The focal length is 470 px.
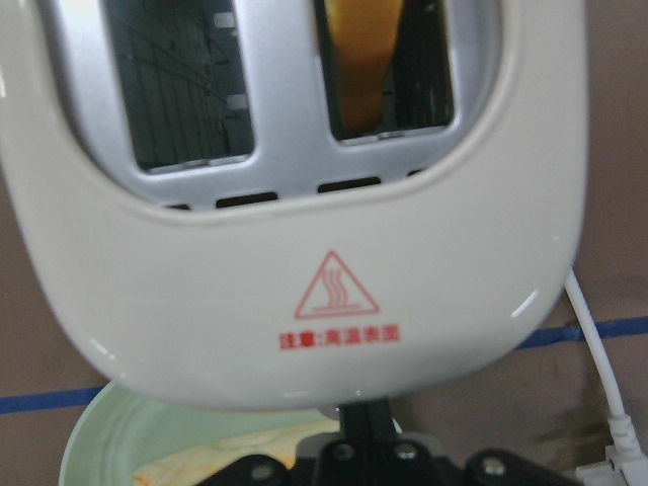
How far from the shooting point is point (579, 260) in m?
0.26

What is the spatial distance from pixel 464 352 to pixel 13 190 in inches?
4.03

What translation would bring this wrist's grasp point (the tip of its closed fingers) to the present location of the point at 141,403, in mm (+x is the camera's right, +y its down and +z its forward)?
(-117, 32, 102)

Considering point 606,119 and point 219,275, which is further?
point 606,119

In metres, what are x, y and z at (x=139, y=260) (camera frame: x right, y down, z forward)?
(-0.040, 0.004, 0.099)

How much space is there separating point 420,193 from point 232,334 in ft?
0.16

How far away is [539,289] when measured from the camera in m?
0.10

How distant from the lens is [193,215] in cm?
9.8

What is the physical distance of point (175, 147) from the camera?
12.7 cm

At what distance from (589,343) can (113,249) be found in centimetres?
25.7

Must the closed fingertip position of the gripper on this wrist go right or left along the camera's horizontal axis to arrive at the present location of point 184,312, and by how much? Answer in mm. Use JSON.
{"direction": "left", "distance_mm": 42}

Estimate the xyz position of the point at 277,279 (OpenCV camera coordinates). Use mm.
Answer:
(-11, 8, 98)

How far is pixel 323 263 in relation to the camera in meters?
0.10

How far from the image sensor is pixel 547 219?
0.317 ft

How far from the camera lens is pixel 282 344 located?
3.91 inches

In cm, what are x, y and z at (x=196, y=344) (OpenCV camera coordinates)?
(-2.9, 2.3, 10.1)

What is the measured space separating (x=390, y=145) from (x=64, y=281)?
2.98 inches

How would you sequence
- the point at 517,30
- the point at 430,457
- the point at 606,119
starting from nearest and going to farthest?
the point at 517,30
the point at 430,457
the point at 606,119

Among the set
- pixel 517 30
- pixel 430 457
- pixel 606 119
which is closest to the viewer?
pixel 517 30

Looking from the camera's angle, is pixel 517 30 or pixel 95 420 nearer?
pixel 517 30

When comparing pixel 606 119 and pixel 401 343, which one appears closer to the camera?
pixel 401 343

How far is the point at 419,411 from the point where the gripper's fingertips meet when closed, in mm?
125

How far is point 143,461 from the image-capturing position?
0.27m

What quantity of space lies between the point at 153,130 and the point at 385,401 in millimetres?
103

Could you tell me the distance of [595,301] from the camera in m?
0.26

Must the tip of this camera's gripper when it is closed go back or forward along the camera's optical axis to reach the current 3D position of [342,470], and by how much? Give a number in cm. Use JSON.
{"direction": "back", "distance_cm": 5.3}
